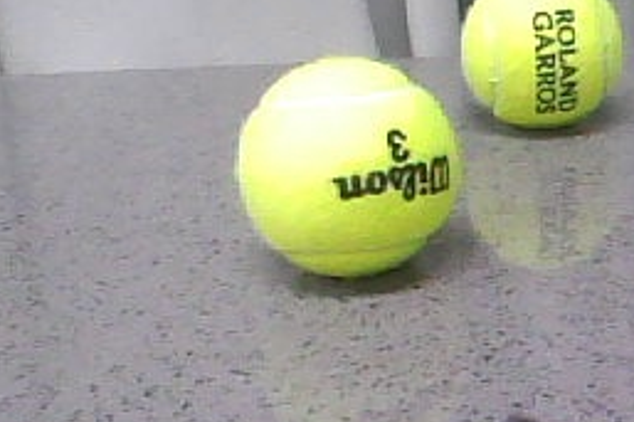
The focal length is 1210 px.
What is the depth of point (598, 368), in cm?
32.1
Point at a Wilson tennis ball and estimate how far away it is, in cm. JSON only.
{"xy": [349, 156], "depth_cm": 34.6}
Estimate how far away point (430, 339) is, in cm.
34.2
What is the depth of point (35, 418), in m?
0.311
